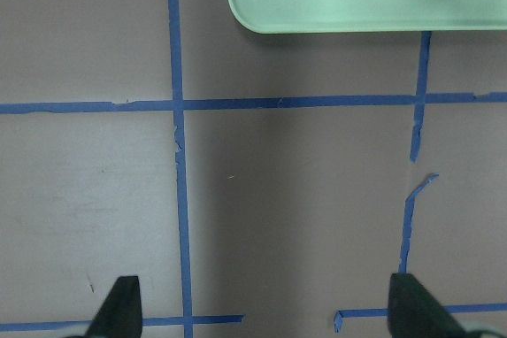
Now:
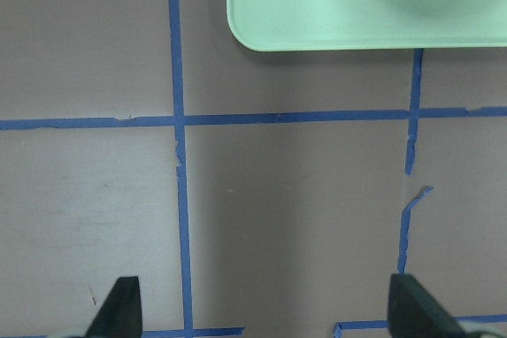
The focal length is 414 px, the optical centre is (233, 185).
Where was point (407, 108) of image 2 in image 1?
[413, 93]
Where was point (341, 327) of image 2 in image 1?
[341, 315]
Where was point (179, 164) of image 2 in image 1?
[178, 149]
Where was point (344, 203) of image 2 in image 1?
[347, 190]
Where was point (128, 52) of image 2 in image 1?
[125, 33]
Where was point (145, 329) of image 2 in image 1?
[144, 318]
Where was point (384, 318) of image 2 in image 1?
[385, 307]
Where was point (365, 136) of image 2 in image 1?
[369, 122]
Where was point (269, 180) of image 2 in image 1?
[270, 167]
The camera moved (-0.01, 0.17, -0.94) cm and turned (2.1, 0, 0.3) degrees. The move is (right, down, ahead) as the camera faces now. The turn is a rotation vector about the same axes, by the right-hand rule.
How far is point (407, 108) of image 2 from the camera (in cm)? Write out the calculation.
Match in image 1: (413, 93)
Lens distortion: small
With the camera's turn undone = (413, 93) rotated by (-2.1, 0, -0.3) degrees = (411, 108)
Shift in x = 411 − 407 = 4 px, too small to triangulate
Depth by eye ≈ 41.5 cm
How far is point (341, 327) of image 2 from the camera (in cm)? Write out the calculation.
Match in image 1: (341, 315)
Lens distortion: small
With the camera's turn undone = (341, 315) rotated by (-2.1, 0, -0.3) degrees = (343, 331)
Shift in y = 331 − 327 = 4 px, too small to triangulate
Depth by eye ≈ 46.9 cm
